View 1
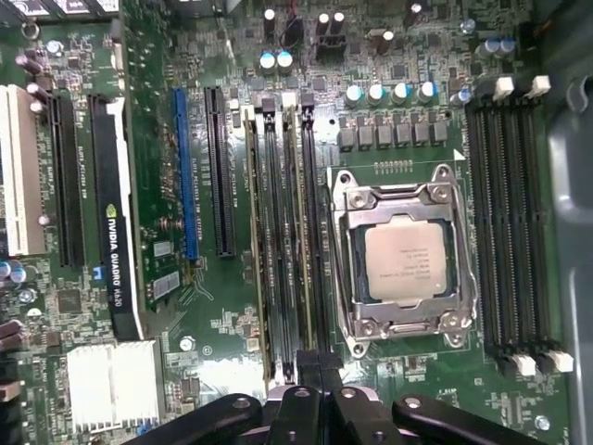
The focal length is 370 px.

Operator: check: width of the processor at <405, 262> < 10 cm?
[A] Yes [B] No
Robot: A
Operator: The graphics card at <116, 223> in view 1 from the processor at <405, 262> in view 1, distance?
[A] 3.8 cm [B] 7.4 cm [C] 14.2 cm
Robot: C
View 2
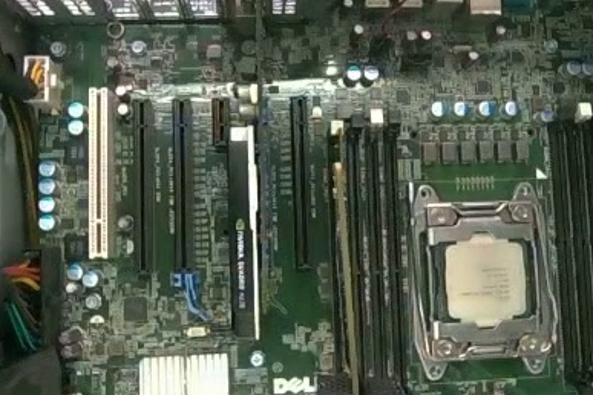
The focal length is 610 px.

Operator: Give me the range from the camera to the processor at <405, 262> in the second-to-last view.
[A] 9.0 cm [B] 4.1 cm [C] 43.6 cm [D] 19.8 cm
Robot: D
